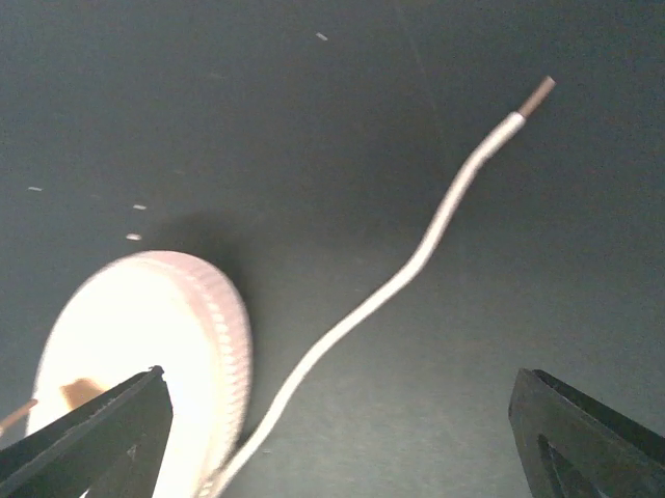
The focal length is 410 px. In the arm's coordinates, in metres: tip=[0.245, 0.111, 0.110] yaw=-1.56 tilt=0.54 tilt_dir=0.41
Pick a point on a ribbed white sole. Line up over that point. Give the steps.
Ribbed white sole: at (162, 308)
Where the gripper would land: (388, 328)
Offset right in the image ≈ -0.090 m
Offset up in the image ≈ 0.012 m
Image right, in the arm's axes = (cos(yaw), sin(yaw)) = (cos(-1.56), sin(-1.56)) = (0.011, -1.000)
Image up, in the arm's axes = (-sin(yaw), cos(yaw)) = (1.000, 0.011)
Move = offset right × image right + offset up × image up = -0.090 × (0.011, -1.000) + 0.012 × (1.000, 0.011) = (0.011, 0.090) m
New position = tip + move = (0.245, 0.111) + (0.011, 0.090) = (0.256, 0.201) m
Length of the move = √(0.011² + 0.090²) = 0.091 m
Lined up to begin with (within 0.02 m)? 0.091 ≥ 0.02, so no
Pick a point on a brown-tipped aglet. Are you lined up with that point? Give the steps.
Brown-tipped aglet: at (548, 83)
Where the gripper would land: (388, 328)
Offset right in the image ≈ 0.073 m
Offset up in the image ≈ 0.111 m
Image right, in the arm's axes = (cos(yaw), sin(yaw)) = (cos(-1.56), sin(-1.56)) = (0.011, -1.000)
Image up, in the arm's axes = (-sin(yaw), cos(yaw)) = (1.000, 0.011)
Move = offset right × image right + offset up × image up = 0.073 × (0.011, -1.000) + 0.111 × (1.000, 0.011) = (0.112, -0.072) m
New position = tip + move = (0.245, 0.111) + (0.112, -0.072) = (0.357, 0.039) m
Length of the move = √(0.112² + (-0.072)²) = 0.133 m
Lined up (within 0.02 m)? 0.133 ≥ 0.02, so no
